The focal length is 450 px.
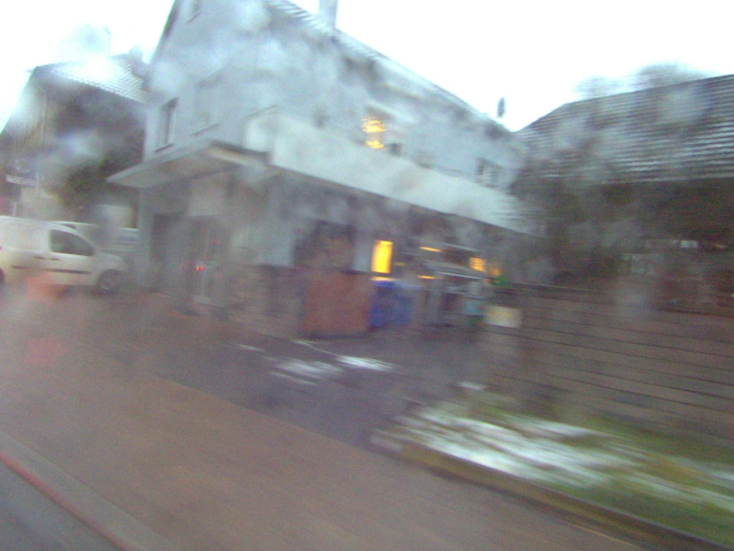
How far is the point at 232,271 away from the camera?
9.85 meters

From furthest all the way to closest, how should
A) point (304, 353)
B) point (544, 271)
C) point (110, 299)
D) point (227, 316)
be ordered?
point (110, 299) → point (227, 316) → point (304, 353) → point (544, 271)

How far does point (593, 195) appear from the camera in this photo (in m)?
5.37

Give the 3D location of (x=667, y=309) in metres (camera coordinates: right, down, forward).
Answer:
(3.25, 0.35, 4.98)

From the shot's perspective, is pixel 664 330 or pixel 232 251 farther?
pixel 232 251

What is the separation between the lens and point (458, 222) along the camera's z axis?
1342cm

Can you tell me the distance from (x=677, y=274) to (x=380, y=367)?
405 centimetres

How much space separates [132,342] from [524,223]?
6.13 meters

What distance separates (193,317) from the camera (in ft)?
32.1

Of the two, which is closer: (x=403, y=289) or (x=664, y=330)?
(x=664, y=330)

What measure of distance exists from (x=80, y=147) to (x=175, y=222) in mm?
10493

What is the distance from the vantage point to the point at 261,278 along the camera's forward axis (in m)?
9.16

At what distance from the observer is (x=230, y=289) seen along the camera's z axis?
32.2 ft

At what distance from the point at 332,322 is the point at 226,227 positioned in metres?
3.09

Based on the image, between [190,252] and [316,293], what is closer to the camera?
[316,293]

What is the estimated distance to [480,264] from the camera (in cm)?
1767

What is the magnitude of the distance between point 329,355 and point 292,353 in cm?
62

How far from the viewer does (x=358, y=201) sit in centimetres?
1215

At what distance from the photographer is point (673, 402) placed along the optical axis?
16.0 ft

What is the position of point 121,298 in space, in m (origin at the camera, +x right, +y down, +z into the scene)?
(-6.33, 0.58, 11.47)

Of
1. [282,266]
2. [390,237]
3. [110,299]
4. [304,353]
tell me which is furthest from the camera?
[390,237]

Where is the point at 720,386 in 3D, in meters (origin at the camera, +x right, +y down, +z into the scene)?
(3.56, 1.08, 4.63)

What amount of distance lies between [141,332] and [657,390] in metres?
7.58
